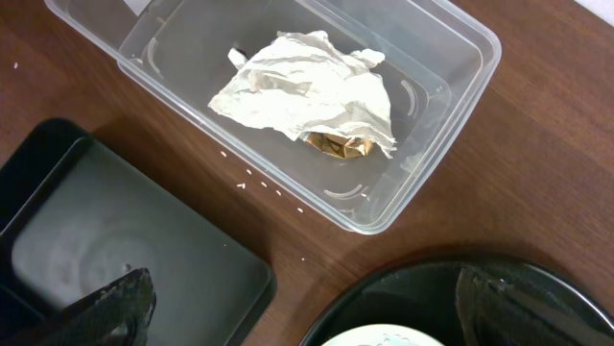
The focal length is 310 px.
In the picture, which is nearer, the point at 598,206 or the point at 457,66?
the point at 457,66

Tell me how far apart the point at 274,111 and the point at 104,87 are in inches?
8.03

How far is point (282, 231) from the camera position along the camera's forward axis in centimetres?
32.1

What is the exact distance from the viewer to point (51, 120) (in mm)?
328

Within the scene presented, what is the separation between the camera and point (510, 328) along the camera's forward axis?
0.072m

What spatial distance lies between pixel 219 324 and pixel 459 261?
0.814ft

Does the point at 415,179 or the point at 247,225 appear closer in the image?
the point at 415,179

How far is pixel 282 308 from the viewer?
1.022 ft

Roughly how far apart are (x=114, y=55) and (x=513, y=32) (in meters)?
0.436

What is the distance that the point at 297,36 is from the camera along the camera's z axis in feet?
1.009

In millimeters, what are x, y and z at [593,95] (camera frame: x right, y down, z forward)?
(319, -87, 345)

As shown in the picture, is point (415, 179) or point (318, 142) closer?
point (415, 179)

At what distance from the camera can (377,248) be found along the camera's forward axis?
1.052ft

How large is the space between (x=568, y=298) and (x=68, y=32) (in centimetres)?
59.8

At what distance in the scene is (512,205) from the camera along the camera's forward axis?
0.328m

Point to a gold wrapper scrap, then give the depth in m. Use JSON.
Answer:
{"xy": [338, 145], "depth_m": 0.300}

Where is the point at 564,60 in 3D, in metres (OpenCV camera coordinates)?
(0.291, -0.129, 0.350)

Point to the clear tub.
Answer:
[421,183]

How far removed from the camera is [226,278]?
0.313m
